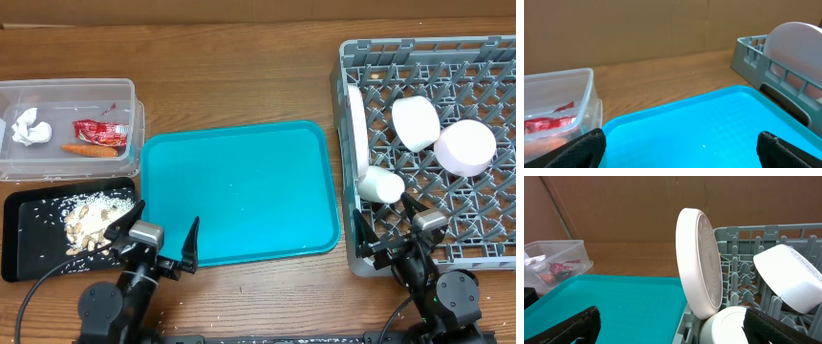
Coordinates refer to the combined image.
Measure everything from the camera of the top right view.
[request] Need the left-right offset of the bin at pixel 558,110 wrt the fingertips.
[reply] Left 300 mm
[request] How much does the wrist need to advance for the fingertips to be even with the bin at pixel 558,110?
[reply] 242 mm
